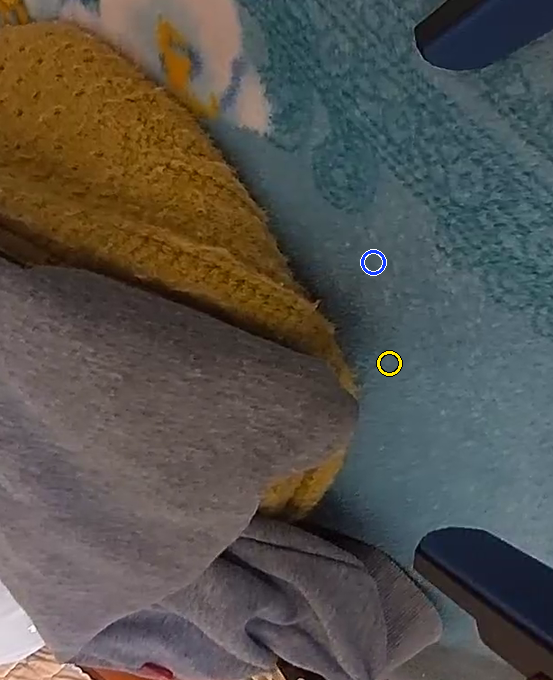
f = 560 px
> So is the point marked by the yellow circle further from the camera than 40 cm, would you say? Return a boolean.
false
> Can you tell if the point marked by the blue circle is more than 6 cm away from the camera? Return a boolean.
true
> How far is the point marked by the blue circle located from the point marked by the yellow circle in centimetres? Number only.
3.4
